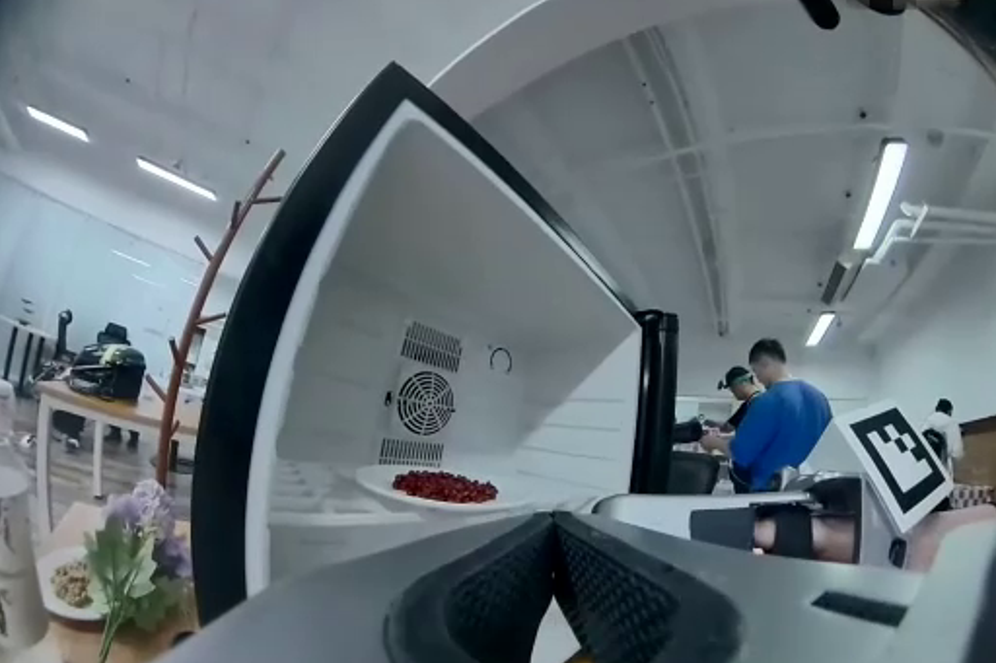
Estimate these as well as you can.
- the fan grille measured width: 7.3 centimeters
- camera range to the fan grille: 34.9 centimeters
